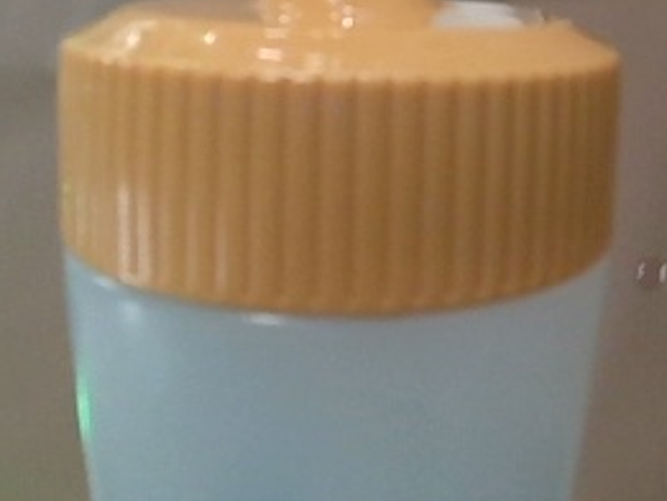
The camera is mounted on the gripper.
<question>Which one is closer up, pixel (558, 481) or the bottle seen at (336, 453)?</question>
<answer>the bottle seen at (336, 453)</answer>
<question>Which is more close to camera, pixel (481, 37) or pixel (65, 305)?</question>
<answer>pixel (481, 37)</answer>
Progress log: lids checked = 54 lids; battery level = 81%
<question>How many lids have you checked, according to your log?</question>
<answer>54 lids</answer>
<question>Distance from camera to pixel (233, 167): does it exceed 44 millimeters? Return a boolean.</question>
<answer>true</answer>
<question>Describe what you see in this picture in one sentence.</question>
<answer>A close-up shows a pale blue container with a ridged orange-yellow lid, against a plain greyish-brown background.</answer>
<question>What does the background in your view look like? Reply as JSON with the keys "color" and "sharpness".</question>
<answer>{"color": "greyish brown", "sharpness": "blurry"}</answer>
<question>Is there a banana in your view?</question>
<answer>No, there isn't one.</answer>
